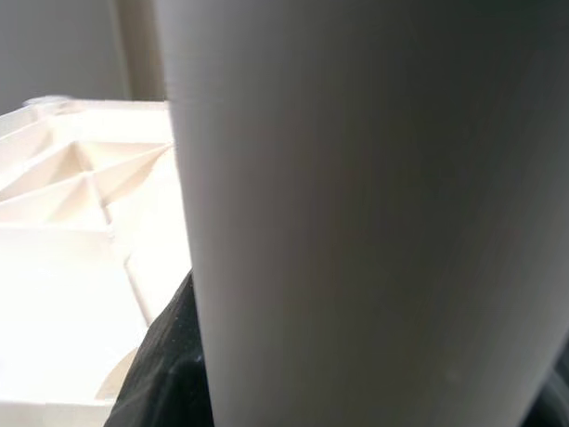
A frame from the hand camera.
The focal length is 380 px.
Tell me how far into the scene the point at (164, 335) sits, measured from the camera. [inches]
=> 2.5 inches
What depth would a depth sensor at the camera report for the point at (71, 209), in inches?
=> 8.2 inches
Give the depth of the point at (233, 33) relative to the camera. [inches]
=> 1.8 inches
